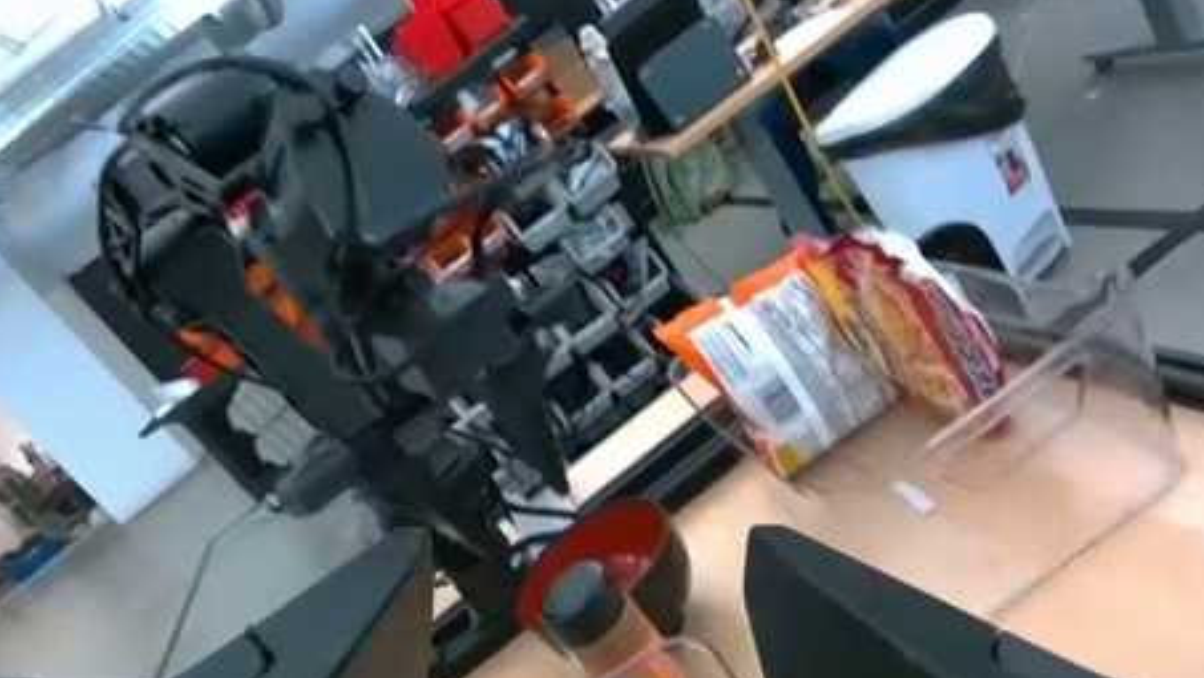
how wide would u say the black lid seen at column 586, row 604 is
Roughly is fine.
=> 4 cm
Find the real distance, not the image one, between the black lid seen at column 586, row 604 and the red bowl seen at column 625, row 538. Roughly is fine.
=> 14 cm
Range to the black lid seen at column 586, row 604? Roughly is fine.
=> 44 cm
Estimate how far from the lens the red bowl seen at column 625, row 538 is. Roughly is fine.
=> 57 cm
